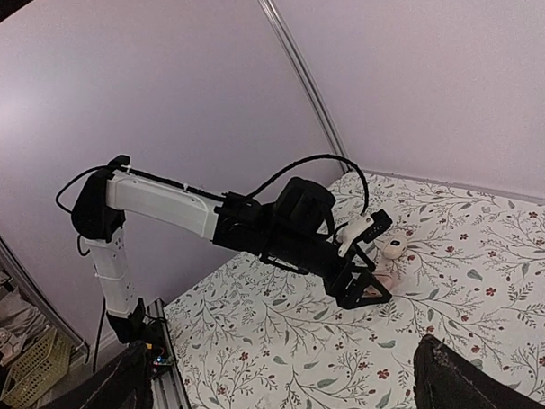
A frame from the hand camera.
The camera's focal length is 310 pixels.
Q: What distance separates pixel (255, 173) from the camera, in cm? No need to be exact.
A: 90 cm.
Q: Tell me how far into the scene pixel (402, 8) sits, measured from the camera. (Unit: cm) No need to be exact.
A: 48 cm.
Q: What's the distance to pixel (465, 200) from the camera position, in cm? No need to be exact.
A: 56 cm.
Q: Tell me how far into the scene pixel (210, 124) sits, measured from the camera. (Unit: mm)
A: 818 mm.
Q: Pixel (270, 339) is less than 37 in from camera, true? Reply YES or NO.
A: YES.
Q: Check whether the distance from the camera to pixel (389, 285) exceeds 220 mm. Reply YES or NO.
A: YES.
